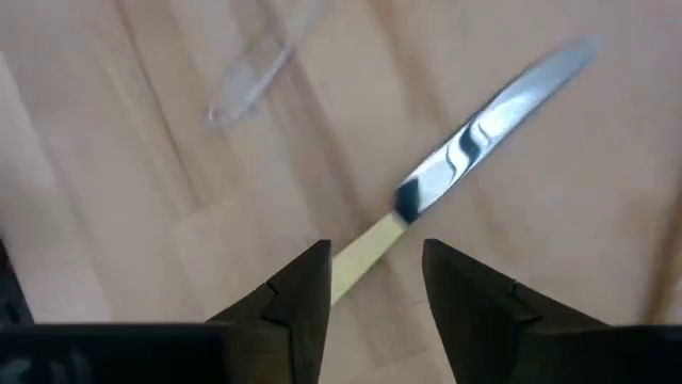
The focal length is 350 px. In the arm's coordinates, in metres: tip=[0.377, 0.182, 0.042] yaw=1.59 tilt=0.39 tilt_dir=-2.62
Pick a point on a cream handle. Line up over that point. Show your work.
Cream handle: pixel (358, 256)
Where the gripper would land: (385, 235)
Gap right in the image ≈ -0.011 m
Gap up in the image ≈ -0.009 m
Image right, in the arm's axes = (cos(yaw), sin(yaw)) = (cos(1.59), sin(1.59)) = (-0.019, 1.000)
Image up, in the arm's axes = (-sin(yaw), cos(yaw)) = (-1.000, -0.019)
Move = gap right × image right + gap up × image up = -0.011 × (-0.019, 1.000) + (-0.009) × (-1.000, -0.019) = (0.009, -0.011) m
Target = tip + move = (0.377, 0.182) + (0.009, -0.011) = (0.386, 0.171) m
Distance to move = √(0.009² + (-0.011)²) = 0.014 m
Lined up before moving (within 0.02 m)? 0.014 < 0.02, so yes
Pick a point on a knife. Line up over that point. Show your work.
Knife: pixel (465, 148)
Where the gripper would land: (385, 235)
Gap right in the image ≈ 0.032 m
Gap up in the image ≈ 0.036 m
Image right, in the arm's axes = (cos(yaw), sin(yaw)) = (cos(1.59), sin(1.59)) = (-0.019, 1.000)
Image up, in the arm's axes = (-sin(yaw), cos(yaw)) = (-1.000, -0.019)
Move = gap right × image right + gap up × image up = 0.032 × (-0.019, 1.000) + 0.036 × (-1.000, -0.019) = (-0.037, 0.031) m
Target = tip + move = (0.377, 0.182) + (-0.037, 0.031) = (0.340, 0.213) m
Distance to move = √((-0.037)² + 0.031²) = 0.048 m
Lined up before moving (within 0.02 m)? 0.048 ≥ 0.02, so no
